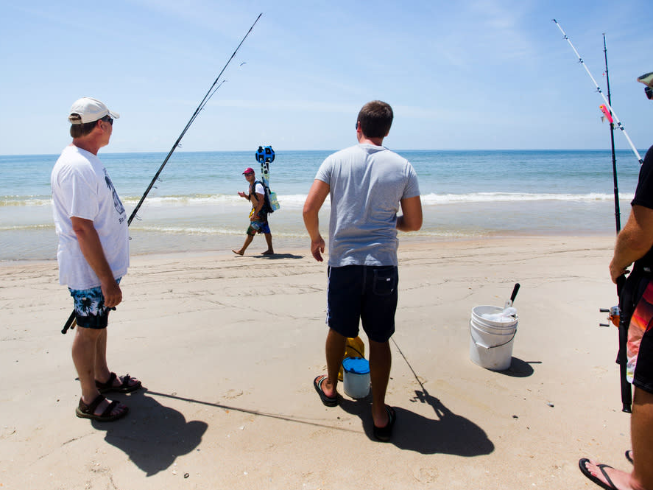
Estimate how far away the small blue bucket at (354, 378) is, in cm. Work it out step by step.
Endpoints: (356, 357), (358, 399)
Actual span ≈ 30.0 cm
Apparent span = √((358 - 356)² + (399 - 357)²) = 42 px
Focal length ≈ 430 px
Distance from the camera = focal length × actual span / apparent span = 430 × 30.0 / 42 = 307.1 cm
